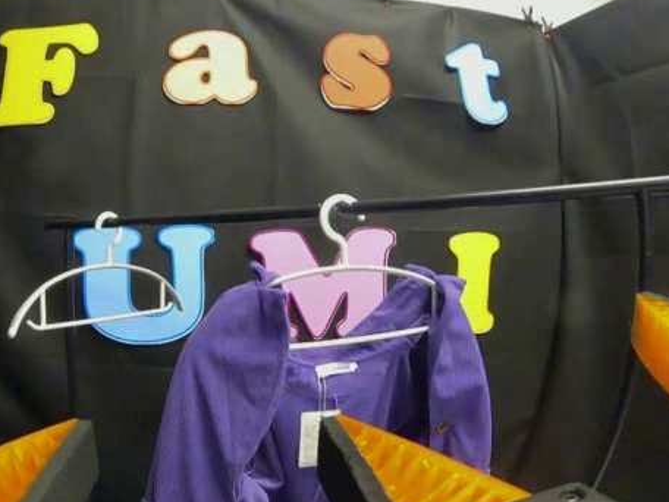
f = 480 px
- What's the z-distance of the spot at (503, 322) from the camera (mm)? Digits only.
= 1254
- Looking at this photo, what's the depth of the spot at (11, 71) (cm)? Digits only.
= 88.7
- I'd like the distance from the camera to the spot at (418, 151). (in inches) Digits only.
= 47.6
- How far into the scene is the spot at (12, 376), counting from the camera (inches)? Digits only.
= 36.1
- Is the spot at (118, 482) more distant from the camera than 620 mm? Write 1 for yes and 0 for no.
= 1
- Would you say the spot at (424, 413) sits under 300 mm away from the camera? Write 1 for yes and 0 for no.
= 0
